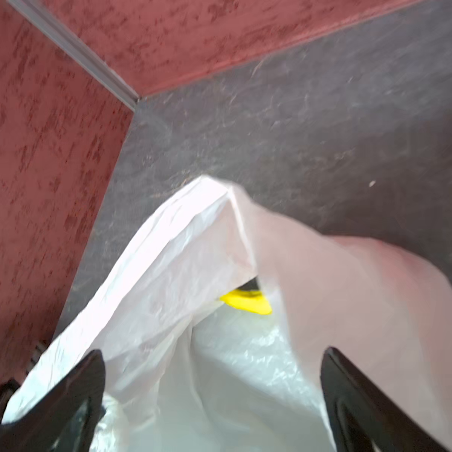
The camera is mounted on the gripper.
gripper advance to level with the plastic bag at (212, 371) (centimetres) = 17.5
finger alignment to the plastic bag at (212, 371) (centimetres; count right and down as positive) = (0.2, 25.6)
